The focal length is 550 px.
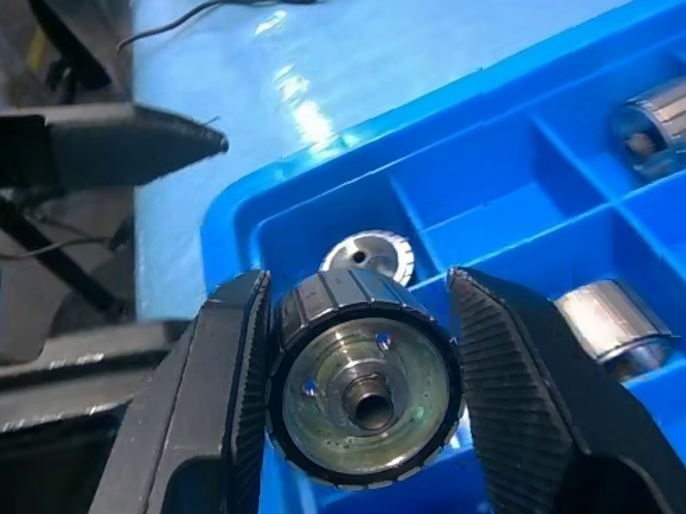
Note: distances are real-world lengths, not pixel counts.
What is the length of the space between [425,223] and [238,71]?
232mm

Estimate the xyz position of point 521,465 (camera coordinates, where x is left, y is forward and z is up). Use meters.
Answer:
(-0.023, 0.074, -0.027)

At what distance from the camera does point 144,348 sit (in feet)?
0.35

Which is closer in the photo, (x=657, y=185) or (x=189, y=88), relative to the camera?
(x=657, y=185)

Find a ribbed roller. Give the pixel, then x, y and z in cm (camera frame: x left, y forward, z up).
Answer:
[363, 397], at (-0.3, 9.1, -2.3)

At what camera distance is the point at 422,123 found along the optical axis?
0.629ft

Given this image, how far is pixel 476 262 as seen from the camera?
16.8 centimetres

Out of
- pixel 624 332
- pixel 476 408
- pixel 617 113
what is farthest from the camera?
pixel 617 113

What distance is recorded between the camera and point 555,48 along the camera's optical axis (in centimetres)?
19.2

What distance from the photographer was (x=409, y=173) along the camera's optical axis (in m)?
0.20

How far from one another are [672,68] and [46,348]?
8.78 inches

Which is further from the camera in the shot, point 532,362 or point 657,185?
point 657,185

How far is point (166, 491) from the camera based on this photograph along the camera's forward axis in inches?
2.27

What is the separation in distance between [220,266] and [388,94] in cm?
18.3

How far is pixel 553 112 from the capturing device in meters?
0.20

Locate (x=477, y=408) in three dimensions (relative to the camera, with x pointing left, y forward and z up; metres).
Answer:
(-0.021, 0.091, -0.024)

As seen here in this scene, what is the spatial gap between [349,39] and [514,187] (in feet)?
0.64

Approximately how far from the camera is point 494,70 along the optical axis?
19.5cm
